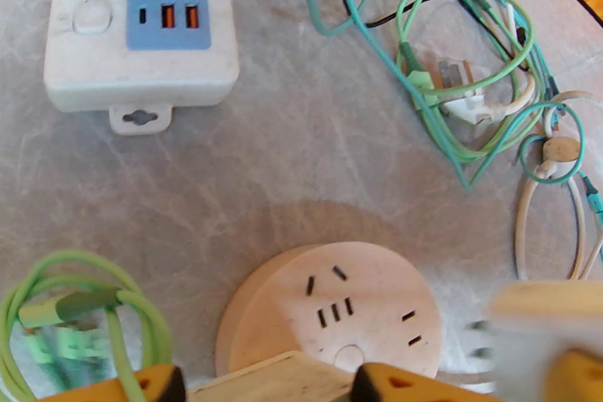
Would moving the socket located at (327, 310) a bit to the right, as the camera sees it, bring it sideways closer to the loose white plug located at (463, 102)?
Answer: yes
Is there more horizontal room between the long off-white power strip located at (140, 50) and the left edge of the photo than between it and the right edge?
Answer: no
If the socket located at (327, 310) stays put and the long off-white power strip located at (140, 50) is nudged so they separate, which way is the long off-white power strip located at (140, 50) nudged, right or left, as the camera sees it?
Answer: left
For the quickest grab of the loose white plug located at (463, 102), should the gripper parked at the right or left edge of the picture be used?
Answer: right
